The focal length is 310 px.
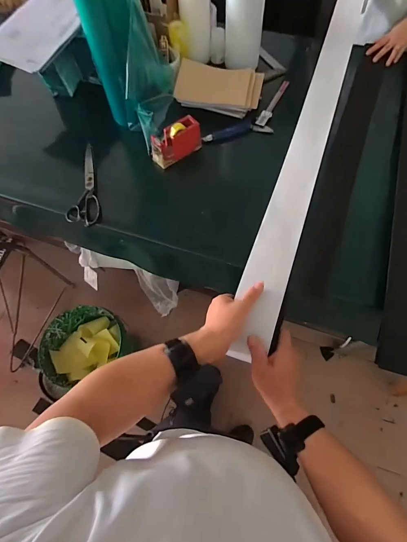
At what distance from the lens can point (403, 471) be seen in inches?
45.23

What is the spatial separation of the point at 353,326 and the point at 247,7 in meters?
1.011

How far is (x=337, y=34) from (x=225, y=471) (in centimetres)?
108.7

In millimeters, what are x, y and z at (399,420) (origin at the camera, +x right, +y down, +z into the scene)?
(762, 580, 1192)

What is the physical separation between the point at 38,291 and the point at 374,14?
1.686 metres

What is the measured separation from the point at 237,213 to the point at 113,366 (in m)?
0.911

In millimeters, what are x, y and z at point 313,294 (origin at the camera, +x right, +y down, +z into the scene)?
(395, 85, 1100)

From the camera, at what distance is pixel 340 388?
1265 millimetres

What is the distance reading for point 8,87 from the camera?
3.486 ft

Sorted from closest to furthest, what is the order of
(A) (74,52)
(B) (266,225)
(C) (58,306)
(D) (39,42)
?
(B) (266,225) → (D) (39,42) → (A) (74,52) → (C) (58,306)

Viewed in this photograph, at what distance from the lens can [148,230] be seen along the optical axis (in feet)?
3.573

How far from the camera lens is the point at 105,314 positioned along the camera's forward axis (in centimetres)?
116.9

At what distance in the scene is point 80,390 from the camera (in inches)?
14.97

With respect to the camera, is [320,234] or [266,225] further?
[320,234]

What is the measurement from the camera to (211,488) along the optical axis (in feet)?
0.948

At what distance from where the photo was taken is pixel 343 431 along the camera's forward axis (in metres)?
1.216

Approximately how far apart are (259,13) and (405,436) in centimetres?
152.3

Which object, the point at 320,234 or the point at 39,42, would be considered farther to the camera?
the point at 320,234

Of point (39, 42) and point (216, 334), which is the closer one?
point (216, 334)

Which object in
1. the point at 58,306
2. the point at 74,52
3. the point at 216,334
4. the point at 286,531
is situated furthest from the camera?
the point at 58,306

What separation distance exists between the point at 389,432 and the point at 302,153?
44.91 inches

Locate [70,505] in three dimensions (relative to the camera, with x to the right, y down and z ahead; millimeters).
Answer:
(-98, 172, 226)

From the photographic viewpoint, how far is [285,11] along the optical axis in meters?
1.452
